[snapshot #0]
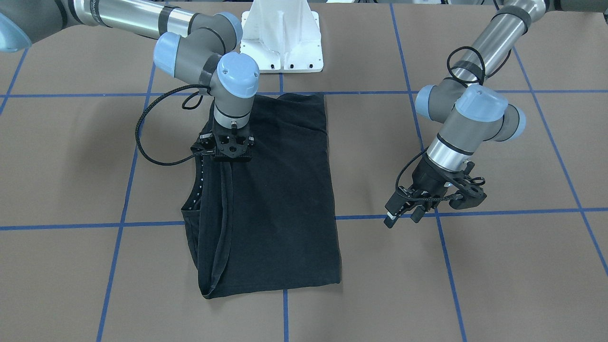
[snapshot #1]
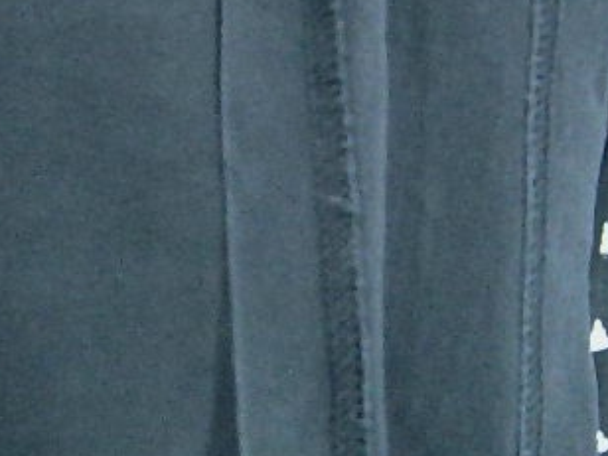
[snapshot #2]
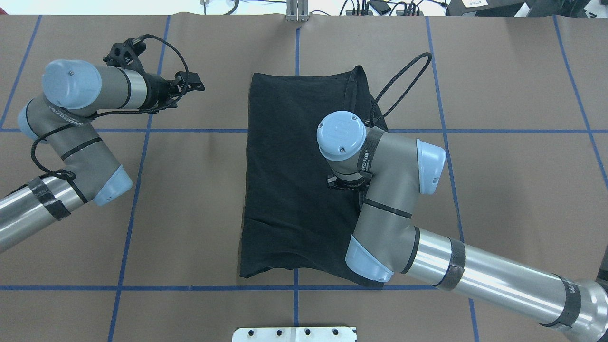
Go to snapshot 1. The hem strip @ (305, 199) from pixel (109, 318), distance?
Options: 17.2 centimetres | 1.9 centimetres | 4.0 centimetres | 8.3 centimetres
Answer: 4.0 centimetres
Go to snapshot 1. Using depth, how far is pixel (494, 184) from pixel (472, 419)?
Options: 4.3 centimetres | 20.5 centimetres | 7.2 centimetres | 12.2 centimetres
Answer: 4.3 centimetres
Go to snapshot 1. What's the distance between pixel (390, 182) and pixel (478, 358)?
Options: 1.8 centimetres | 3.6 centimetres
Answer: 3.6 centimetres
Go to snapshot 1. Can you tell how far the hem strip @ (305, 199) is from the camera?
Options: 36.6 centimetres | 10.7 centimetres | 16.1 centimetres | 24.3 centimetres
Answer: 16.1 centimetres
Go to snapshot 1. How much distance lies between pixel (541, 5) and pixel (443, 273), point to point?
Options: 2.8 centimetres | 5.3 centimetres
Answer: 5.3 centimetres
